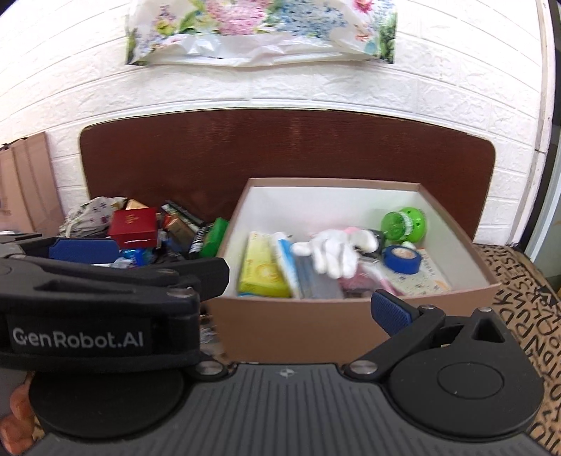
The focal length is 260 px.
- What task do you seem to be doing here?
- I seem to be sorting or moving household items into or out of an open box.
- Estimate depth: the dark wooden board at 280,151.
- 41.8 centimeters
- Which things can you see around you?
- I can see an open cardboard box of assorted items including a white glove, a blue roll, a green round object and a yellow packet, plus a red box, a pile of other small items, a brown headboard-like panel, a white brick wall and some patterned fabric.
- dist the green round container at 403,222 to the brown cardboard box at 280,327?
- 25.1 centimeters
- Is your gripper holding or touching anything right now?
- My gripper doesn't appear to be holding anything.
